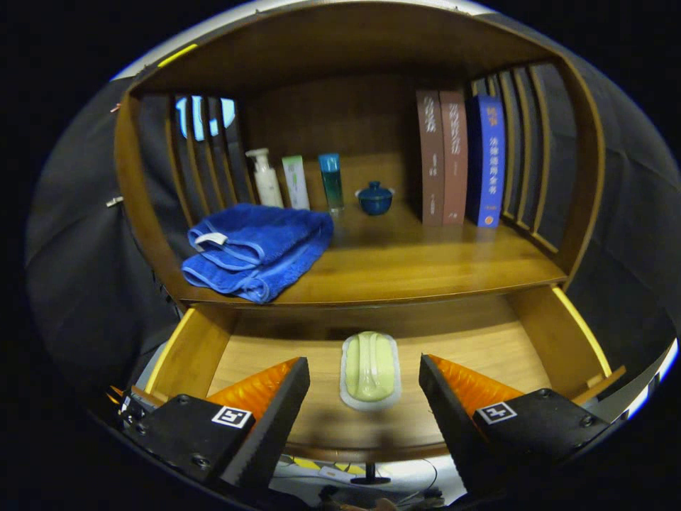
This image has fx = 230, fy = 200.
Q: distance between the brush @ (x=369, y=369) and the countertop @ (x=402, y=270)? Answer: About 14.5 centimetres, straight-line.
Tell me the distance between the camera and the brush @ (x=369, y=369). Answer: It's about 24.8 centimetres away.
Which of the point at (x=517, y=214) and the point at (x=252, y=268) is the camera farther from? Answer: I think the point at (x=517, y=214).
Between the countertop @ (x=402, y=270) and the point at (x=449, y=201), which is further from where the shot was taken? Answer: I think the point at (x=449, y=201).
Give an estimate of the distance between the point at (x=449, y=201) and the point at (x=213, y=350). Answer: Roughly 47.2 centimetres in a straight line.
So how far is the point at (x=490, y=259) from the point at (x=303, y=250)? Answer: Looks like 25.2 centimetres.
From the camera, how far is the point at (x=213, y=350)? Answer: 29.6 centimetres from the camera.
